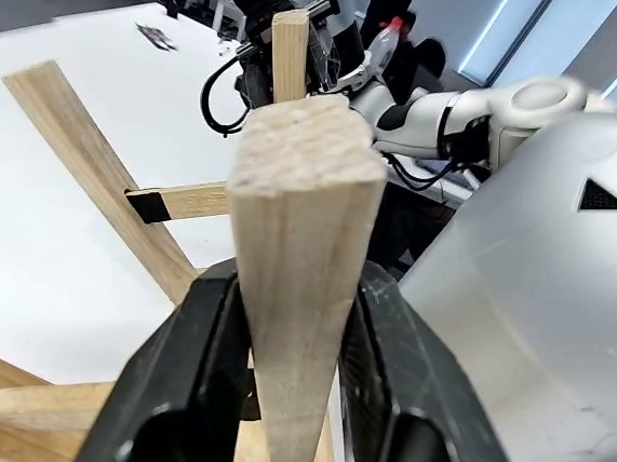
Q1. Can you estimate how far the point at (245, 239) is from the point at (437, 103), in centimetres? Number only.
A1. 36.1

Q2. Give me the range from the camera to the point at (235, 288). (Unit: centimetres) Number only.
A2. 7.1

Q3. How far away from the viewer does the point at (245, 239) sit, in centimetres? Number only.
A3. 6.2

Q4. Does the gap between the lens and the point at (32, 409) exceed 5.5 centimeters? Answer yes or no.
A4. Yes

